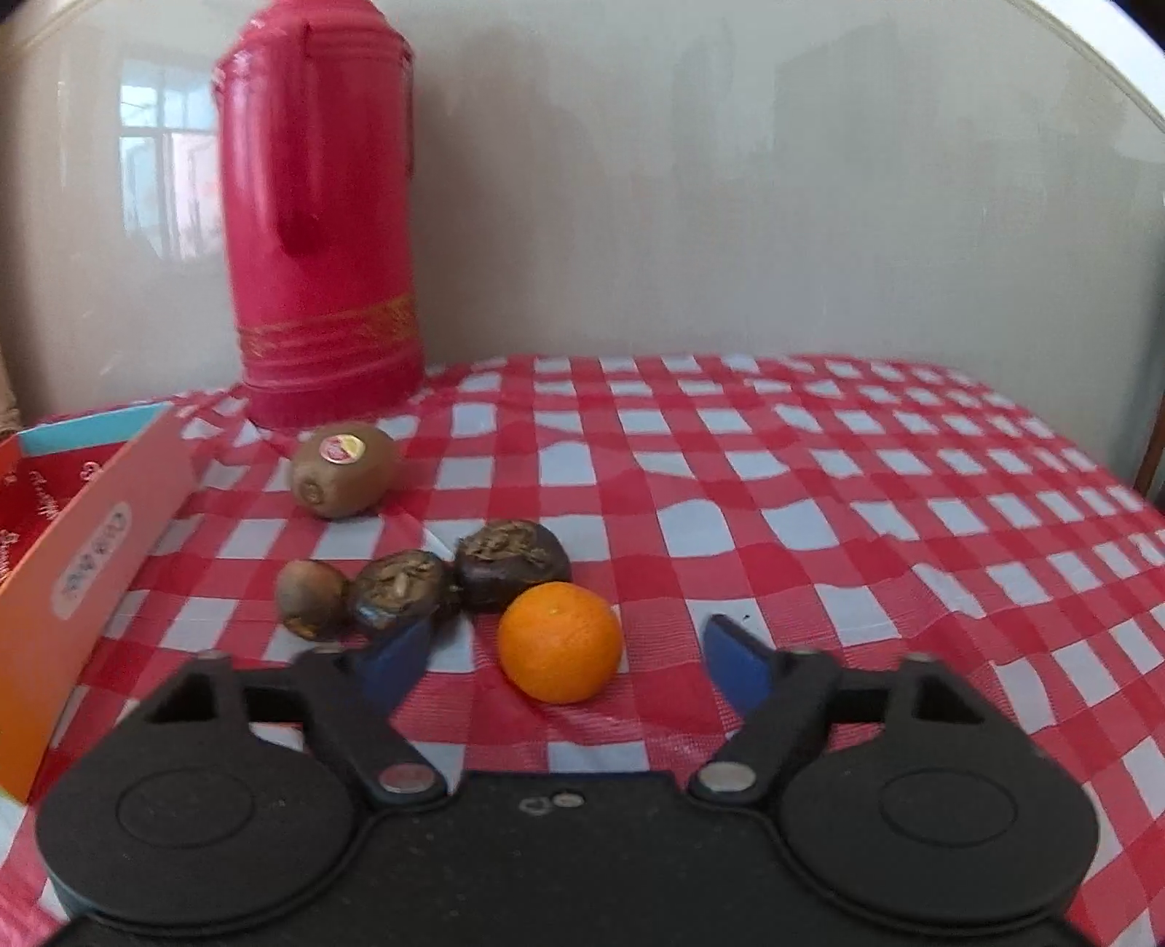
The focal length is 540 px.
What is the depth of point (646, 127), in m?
0.391
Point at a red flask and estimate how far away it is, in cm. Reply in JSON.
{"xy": [313, 90], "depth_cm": 23.5}
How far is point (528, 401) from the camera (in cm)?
37.2
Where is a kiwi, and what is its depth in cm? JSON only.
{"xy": [346, 465], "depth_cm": 23.6}
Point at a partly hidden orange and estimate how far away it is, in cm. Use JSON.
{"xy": [560, 639], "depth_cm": 15.1}
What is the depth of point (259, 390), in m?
0.339
